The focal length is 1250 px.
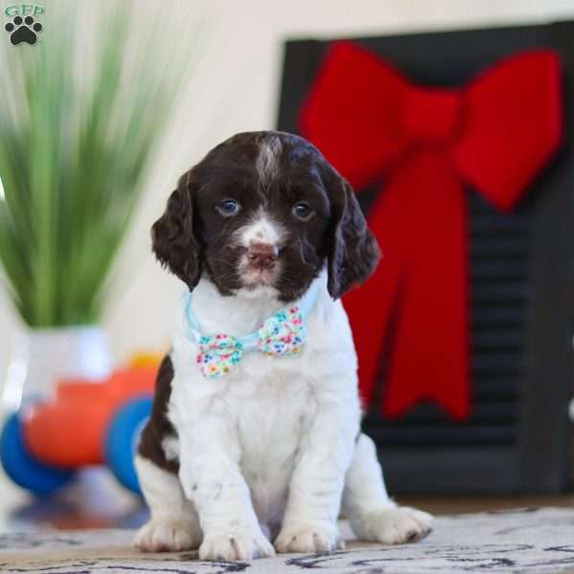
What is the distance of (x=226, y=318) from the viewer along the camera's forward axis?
206 cm

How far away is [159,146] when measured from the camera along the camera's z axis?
15.1 feet

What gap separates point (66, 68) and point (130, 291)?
1.94 meters

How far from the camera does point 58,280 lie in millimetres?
4293

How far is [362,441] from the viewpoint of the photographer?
2240mm

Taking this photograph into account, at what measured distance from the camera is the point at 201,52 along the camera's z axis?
5.41 m

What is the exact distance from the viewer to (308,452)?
2.05 m

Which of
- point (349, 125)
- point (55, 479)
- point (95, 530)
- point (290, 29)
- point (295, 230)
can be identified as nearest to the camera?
point (295, 230)

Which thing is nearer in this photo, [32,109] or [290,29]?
[32,109]

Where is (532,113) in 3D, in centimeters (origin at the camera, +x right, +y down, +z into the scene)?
(63, -45, 320)

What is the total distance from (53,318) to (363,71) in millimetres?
1601

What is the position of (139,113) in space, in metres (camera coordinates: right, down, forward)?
(-0.51, -0.59, 4.27)

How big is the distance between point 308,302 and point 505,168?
1.28 metres

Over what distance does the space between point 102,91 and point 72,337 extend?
0.84 metres

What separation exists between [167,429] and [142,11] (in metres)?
2.79

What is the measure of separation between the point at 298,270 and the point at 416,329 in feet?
4.34

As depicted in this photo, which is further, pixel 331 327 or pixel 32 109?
pixel 32 109

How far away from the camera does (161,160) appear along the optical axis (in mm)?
5500

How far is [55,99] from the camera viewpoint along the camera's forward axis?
404 cm

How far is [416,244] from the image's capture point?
3230 millimetres

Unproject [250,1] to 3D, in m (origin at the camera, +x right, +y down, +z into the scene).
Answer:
(-0.16, -1.27, 5.55)

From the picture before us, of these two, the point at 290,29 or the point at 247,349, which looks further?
the point at 290,29

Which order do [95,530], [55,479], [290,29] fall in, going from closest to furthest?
1. [95,530]
2. [55,479]
3. [290,29]
